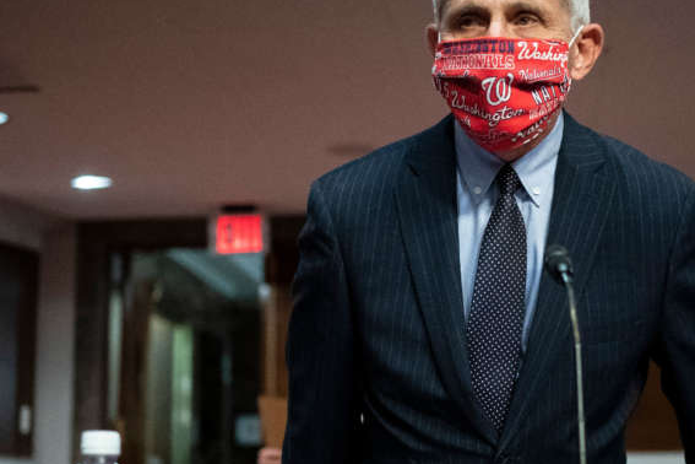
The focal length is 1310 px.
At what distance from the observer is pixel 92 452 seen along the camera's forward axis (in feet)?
4.25

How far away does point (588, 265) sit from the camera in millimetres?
1496

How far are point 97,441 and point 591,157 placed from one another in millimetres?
690

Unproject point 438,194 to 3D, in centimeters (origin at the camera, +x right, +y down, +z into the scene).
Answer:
(11, -5, 158)

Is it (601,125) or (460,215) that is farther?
(601,125)

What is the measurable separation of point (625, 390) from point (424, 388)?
25cm

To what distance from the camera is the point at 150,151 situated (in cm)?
697

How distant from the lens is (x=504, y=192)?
5.15ft

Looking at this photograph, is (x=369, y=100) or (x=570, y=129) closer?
(x=570, y=129)

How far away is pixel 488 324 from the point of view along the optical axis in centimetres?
147

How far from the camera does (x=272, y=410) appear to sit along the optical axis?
6.47 meters

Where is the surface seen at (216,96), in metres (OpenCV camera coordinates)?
(-0.59, -0.61, 5.95)

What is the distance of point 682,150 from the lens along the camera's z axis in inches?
269

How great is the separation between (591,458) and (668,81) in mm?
4460

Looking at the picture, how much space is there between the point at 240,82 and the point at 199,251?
381 cm

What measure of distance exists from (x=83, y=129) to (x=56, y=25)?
153 centimetres

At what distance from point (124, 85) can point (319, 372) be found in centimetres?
440

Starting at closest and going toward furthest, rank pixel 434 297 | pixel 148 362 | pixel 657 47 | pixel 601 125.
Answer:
pixel 434 297, pixel 657 47, pixel 601 125, pixel 148 362

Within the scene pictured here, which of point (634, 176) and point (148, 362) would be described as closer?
point (634, 176)

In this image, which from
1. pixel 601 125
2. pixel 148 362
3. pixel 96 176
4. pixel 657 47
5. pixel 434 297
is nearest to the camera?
pixel 434 297

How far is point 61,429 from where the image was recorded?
872 cm

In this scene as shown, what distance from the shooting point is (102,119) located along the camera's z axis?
20.8 ft

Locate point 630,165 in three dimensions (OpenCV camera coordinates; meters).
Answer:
(0.35, -0.08, 1.60)
